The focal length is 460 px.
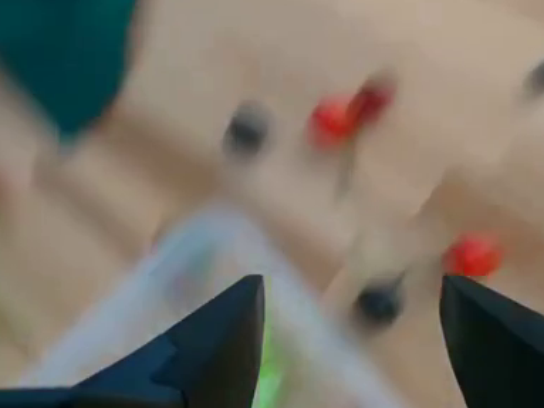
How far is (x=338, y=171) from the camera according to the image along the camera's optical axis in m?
0.276

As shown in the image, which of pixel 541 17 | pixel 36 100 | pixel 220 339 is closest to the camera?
pixel 220 339

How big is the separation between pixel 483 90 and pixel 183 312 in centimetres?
22.6

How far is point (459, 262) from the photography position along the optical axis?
0.232m

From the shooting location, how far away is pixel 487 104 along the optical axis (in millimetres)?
253

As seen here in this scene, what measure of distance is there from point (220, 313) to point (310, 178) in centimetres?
20.3

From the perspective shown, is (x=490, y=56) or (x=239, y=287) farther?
(x=490, y=56)

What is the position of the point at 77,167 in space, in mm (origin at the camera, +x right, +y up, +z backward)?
(-136, 26, -337)

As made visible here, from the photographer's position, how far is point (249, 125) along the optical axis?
11.29 inches

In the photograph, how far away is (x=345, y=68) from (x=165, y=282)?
17.7 centimetres

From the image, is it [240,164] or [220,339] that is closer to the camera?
[220,339]

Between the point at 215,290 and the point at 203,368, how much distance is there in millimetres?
230

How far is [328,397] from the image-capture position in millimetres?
262

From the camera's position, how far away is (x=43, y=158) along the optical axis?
347 millimetres

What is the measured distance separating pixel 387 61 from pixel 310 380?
19.5 cm

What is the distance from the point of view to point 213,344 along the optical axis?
0.235ft

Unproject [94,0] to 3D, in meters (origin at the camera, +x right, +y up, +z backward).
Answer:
(-0.122, 0.140, -0.332)

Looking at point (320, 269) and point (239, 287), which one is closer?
point (239, 287)

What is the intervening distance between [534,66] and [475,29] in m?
0.040

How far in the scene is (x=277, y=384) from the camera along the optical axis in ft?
0.894

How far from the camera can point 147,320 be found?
1.000 ft

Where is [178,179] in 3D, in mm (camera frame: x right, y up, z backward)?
(-61, 16, -310)

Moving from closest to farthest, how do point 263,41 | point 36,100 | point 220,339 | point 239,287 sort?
point 220,339, point 239,287, point 263,41, point 36,100
